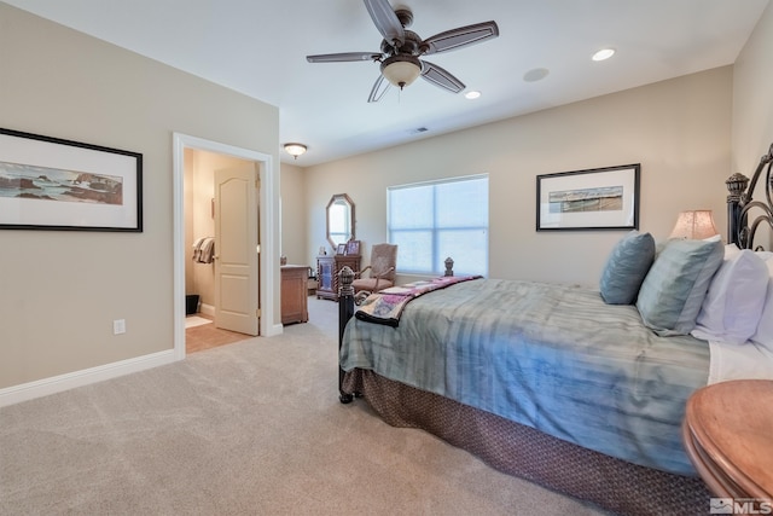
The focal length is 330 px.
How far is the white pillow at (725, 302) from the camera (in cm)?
128.4
